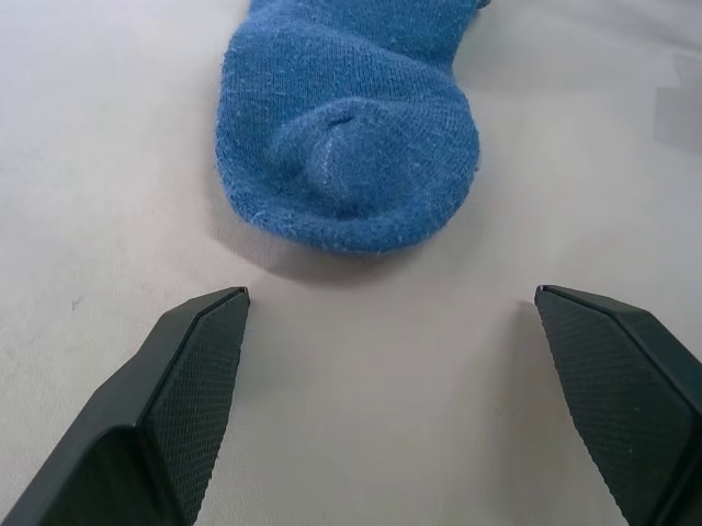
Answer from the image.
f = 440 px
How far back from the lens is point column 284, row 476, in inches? Point column 284, row 476 sits about 3 inches away.
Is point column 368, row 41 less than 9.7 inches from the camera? yes
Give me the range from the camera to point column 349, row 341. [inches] I'd estimate 4 inches.
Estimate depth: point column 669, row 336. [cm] Roughly 7 centimetres from the viewpoint.
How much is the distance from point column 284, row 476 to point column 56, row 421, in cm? The distance is about 5 centimetres.
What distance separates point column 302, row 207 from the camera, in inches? Roughly 4 inches from the viewpoint.
